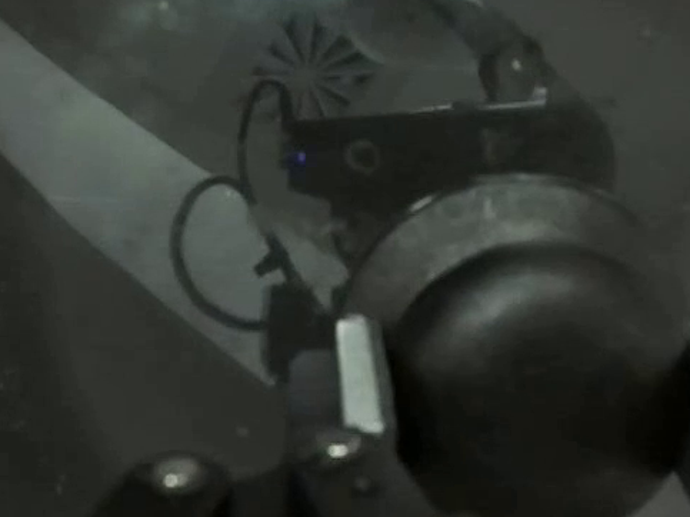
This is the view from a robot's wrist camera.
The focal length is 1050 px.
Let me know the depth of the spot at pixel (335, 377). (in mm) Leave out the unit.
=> 154
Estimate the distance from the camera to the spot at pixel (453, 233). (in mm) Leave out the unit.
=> 161
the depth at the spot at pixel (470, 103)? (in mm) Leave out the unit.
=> 191
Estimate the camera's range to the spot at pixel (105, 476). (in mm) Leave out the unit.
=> 212
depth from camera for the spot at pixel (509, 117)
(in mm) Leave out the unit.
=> 192
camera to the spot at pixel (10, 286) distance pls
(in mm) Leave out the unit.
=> 201
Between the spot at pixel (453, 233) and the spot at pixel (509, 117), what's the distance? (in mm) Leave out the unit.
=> 41
